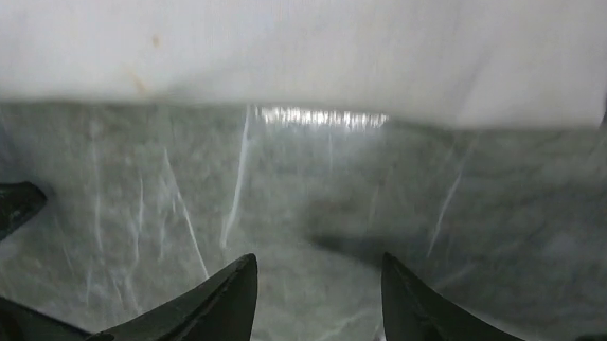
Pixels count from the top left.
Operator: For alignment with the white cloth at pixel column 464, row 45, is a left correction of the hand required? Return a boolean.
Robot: false
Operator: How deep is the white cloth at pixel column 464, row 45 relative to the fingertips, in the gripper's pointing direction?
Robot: It's 0.4 in.
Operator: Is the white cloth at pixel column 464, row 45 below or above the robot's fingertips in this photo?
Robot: The white cloth at pixel column 464, row 45 appears above the robot's fingertips in the photo.
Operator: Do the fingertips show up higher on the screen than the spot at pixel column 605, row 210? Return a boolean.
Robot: False.
